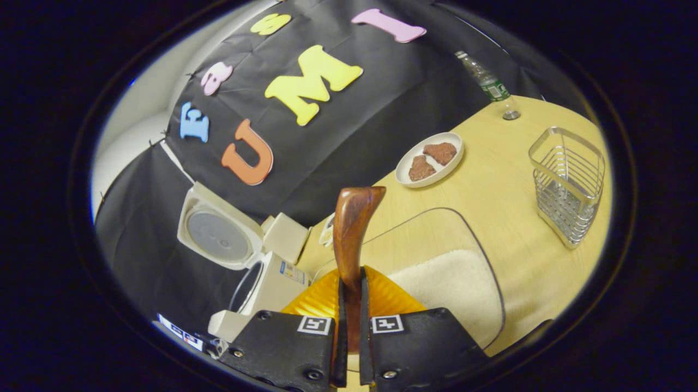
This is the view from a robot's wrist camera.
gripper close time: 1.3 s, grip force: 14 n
Query: Depth comparison between the spot at (353, 228) and the spot at (431, 158): which is farther? Reply in plain English.
Result: Looks like the spot at (431, 158).
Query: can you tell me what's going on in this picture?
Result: a gripper is holding a brown wooden handle over a light wood table with a dish of brown food, a clear bottle and a metal wire basket, in front of a dark cloth with colourful letters on it.
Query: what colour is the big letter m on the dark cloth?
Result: the letter m is yellow.
Query: How far does the camera sit from pixel (293, 261) in cm? Reply in plain English.
Result: 57.6 cm.
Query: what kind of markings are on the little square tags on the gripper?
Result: black and white marker patterns
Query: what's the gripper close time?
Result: 1.3 s
